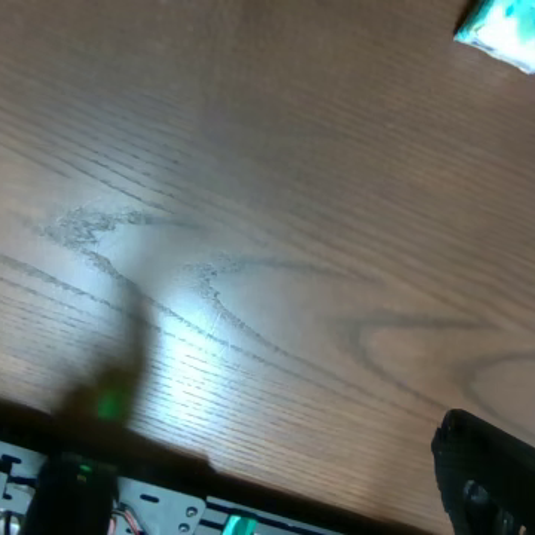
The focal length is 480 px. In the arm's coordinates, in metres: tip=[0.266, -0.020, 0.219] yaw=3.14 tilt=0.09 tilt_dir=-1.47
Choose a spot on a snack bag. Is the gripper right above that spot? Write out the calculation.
Snack bag: at (525, 30)
Spot straight below the gripper: (199, 191)
Error right in the picture ≈ 0.164 m
Error up in the picture ≈ 0.092 m
Picture right, in the arm's axes = (cos(yaw), sin(yaw)) = (cos(3.14), sin(3.14)) = (-1.000, 0.002)
Picture up, in the arm's axes = (-sin(yaw), cos(yaw)) = (-0.002, -1.000)
Move = error right × picture right + error up × picture up = 0.164 × (-1.000, 0.002) + 0.092 × (-0.002, -1.000) = (-0.164, -0.092) m
New position = tip + move = (0.266, -0.020) + (-0.164, -0.092) = (0.102, -0.112) m
Length of the move = √((-0.164)² + (-0.092)²) = 0.188 m
Lined up (within 0.02 m)? 0.188 ≥ 0.02, so no
